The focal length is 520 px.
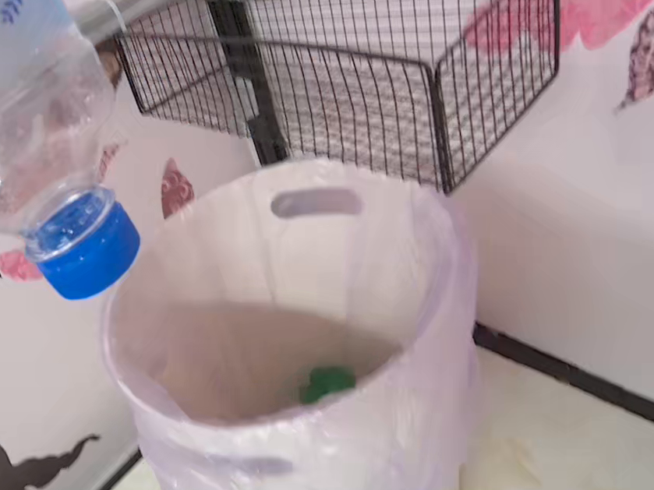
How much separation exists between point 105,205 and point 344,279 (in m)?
0.41

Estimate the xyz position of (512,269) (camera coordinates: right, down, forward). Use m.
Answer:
(0.193, 0.025, 0.627)

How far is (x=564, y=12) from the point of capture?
0.45 metres

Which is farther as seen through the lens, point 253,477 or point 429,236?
point 429,236

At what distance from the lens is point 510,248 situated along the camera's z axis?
0.61 m

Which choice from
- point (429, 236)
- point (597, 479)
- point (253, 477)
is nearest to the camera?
point (253, 477)

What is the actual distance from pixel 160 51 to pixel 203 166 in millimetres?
158

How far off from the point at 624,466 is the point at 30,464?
639 mm

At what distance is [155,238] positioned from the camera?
44.4 cm

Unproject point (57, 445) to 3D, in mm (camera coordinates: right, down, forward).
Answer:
(-346, 240, 610)

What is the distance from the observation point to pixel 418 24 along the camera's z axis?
1.704ft

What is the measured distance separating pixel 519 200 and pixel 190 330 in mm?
350

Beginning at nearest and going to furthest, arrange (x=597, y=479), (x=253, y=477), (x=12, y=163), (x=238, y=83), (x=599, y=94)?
1. (x=12, y=163)
2. (x=253, y=477)
3. (x=599, y=94)
4. (x=597, y=479)
5. (x=238, y=83)

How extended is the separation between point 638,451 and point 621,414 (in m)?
0.04

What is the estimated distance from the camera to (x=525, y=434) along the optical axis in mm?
580

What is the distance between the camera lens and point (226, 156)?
0.70 m

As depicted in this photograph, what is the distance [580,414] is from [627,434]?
0.131ft

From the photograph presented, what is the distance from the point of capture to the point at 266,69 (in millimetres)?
667

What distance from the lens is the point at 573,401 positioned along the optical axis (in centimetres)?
59.9

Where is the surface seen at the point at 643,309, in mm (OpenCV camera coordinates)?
(287, 58, 563)

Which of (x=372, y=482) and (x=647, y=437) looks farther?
(x=647, y=437)

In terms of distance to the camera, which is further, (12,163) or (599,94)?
(599,94)

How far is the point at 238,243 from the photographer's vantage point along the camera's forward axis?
1.674ft
